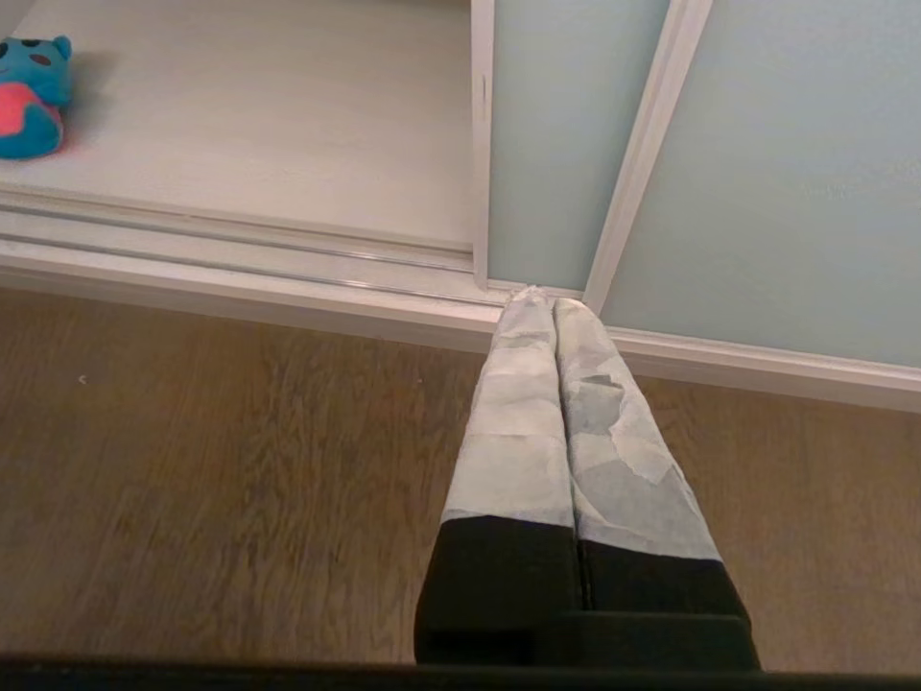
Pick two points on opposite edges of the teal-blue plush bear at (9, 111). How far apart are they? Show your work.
Physical size ≈ 14.1 cm
Edge pixels: (8, 158), (11, 38)
Size in pixels = √((11 - 8)² + (158 - 38)²) = 120 px
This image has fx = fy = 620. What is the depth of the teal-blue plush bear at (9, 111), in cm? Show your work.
Depth = focal length · physical size / size in pixels = 620 · 14.1 / 120 = 72.8 cm
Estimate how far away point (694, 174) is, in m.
0.466
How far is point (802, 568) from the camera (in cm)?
66.7
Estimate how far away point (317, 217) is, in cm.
74.2
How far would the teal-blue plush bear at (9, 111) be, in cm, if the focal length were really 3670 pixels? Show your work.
Depth = focal length · physical size / size in pixels = 3670 · 14.1 / 120 = 431.2 cm
